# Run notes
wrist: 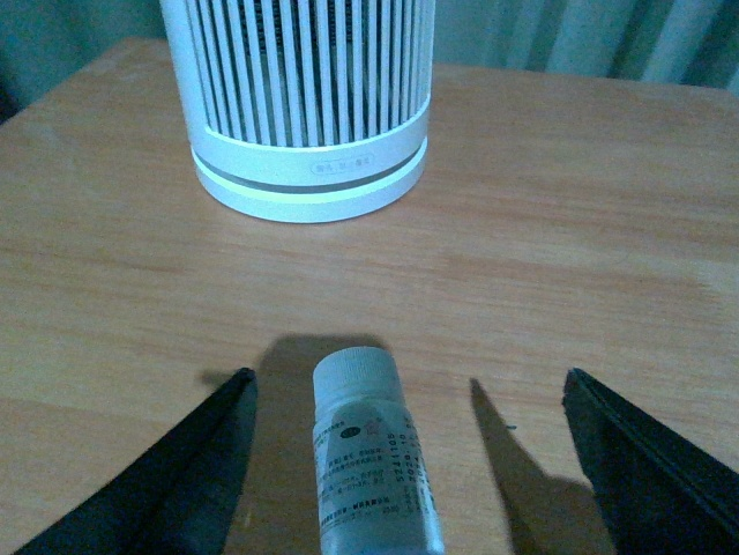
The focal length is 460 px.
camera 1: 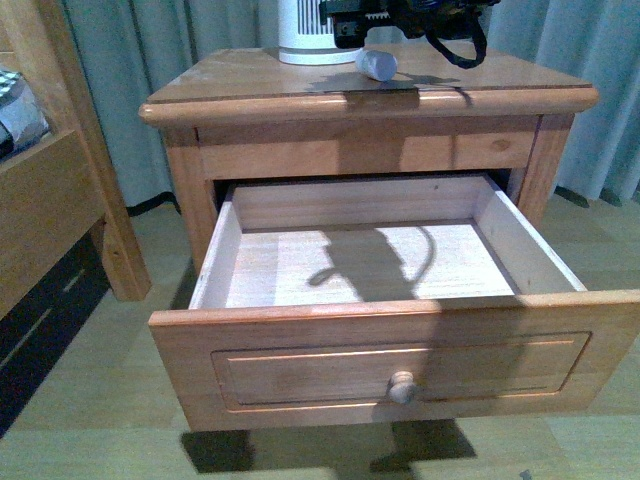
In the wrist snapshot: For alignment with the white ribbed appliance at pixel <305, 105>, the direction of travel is left.
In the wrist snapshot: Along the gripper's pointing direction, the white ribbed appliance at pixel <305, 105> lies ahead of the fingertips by 12.6 cm.
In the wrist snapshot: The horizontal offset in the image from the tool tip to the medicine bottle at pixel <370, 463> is 0.8 cm to the left.
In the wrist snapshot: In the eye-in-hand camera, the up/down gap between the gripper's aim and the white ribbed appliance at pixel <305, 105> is 3.8 cm up.
